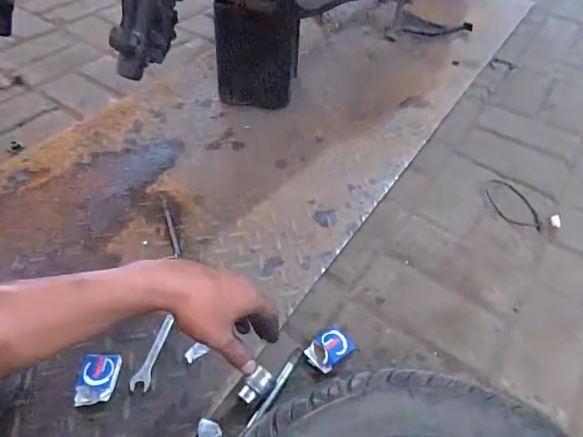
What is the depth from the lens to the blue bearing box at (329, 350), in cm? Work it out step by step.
Opposite edges: (312, 366), (346, 335)
Real size across the view ≈ 6.1 cm
Size in the image = √((346 − 312)² + (366 − 335)²) = 46 px
Focal length ≈ 410 px
Distance from the camera = focal length × real size ÷ size in the image = 410 × 6.1 ÷ 46 = 54.4 cm
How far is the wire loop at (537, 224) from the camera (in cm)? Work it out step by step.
Opposite edges: (485, 186), (556, 231)
Real size across the view ≈ 15.7 cm
Size in the image = √((556 − 485)² + (231 − 186)²) = 84 px
Distance from the camera = focal length × real size ÷ size in the image = 410 × 15.7 ÷ 84 = 76.6 cm
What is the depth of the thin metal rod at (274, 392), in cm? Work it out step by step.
Opposite edges: (300, 347), (248, 428)
Real size across the view ≈ 12.0 cm
Size in the image = √((300 − 248)² + (428 − 347)²) = 96 px
Distance from the camera = focal length × real size ÷ size in the image = 410 × 12.0 ÷ 96 = 51.2 cm
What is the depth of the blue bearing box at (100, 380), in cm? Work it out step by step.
Opposite edges: (120, 355), (74, 406)
Real size across the view ≈ 8.4 cm
Size in the image = √((120 − 74)² + (406 − 355)²) = 69 px
Distance from the camera = focal length × real size ÷ size in the image = 410 × 8.4 ÷ 69 = 49.9 cm
